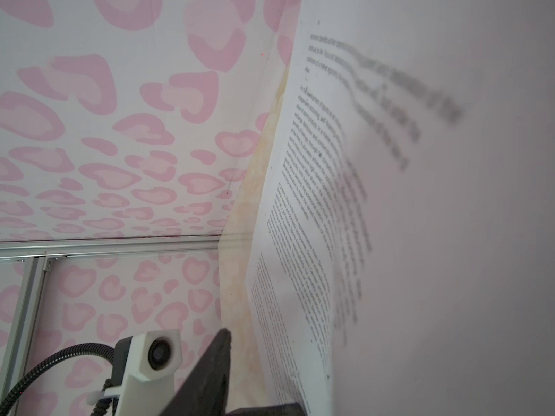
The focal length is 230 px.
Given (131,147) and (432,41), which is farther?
(131,147)

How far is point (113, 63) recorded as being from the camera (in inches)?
8.07

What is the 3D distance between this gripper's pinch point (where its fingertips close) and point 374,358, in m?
0.042

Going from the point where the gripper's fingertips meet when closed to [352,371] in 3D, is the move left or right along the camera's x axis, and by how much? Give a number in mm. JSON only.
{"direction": "right", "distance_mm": 23}

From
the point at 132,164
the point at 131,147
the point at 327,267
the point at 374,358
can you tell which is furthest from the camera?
the point at 132,164

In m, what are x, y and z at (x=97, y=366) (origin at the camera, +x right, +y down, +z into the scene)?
(-0.392, 0.324, 0.508)

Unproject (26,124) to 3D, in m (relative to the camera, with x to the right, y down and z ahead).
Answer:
(-0.271, -0.084, 0.252)

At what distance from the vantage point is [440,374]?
0.071 metres

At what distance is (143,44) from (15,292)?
0.621 m

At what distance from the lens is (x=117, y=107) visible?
245 millimetres

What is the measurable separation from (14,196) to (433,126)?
548 millimetres

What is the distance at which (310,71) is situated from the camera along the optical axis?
0.147 meters

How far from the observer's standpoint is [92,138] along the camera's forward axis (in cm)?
28.0

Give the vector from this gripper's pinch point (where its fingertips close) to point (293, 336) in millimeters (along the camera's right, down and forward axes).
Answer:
(13, 39, 78)

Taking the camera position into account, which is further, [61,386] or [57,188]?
[61,386]

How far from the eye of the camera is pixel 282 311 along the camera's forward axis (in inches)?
7.48

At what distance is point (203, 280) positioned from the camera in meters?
0.637

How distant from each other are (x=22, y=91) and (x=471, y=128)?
1.113ft

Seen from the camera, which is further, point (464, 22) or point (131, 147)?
point (131, 147)

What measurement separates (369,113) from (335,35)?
54 mm

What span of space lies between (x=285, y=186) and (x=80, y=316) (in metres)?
0.616

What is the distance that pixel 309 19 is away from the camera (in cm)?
15.0

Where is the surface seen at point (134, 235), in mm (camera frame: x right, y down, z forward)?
(-353, 63, 575)

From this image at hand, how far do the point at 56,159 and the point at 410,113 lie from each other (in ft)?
1.328

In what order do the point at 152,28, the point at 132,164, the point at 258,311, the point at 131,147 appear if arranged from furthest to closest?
the point at 132,164 > the point at 131,147 > the point at 258,311 > the point at 152,28

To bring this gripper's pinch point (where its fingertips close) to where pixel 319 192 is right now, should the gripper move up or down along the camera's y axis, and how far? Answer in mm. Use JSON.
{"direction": "up", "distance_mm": 59}

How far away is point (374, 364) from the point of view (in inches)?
3.77
